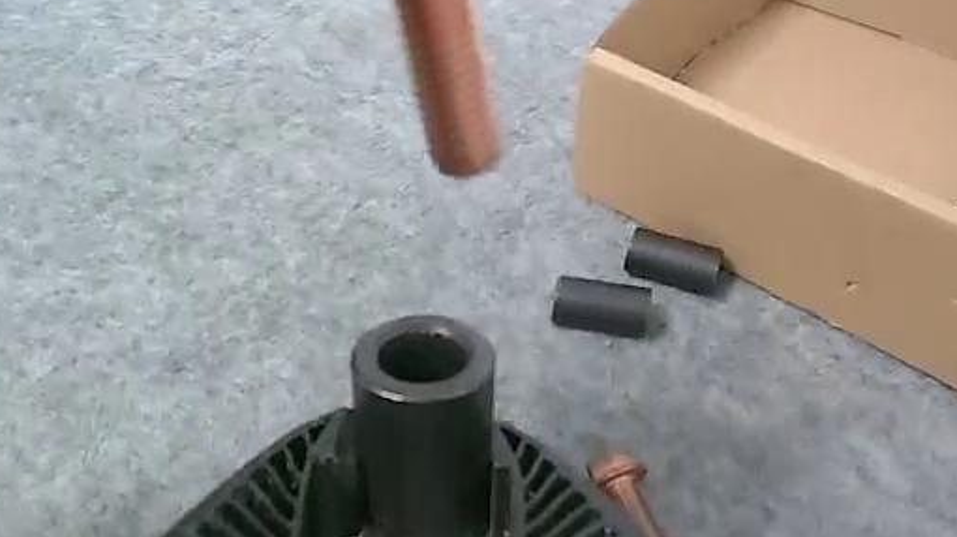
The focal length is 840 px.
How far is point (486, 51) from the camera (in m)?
0.419
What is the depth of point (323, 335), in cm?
31.4
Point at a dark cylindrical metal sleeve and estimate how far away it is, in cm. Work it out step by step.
Location: (423, 367)
Edge pixels: (355, 453), (490, 453)
Apparent span = 490 − 355 = 135 px
True span ≈ 1.9 cm
Distance = focal length × true span / apparent span = 840 × 1.9 / 135 = 11.8 cm
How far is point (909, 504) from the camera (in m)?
0.269
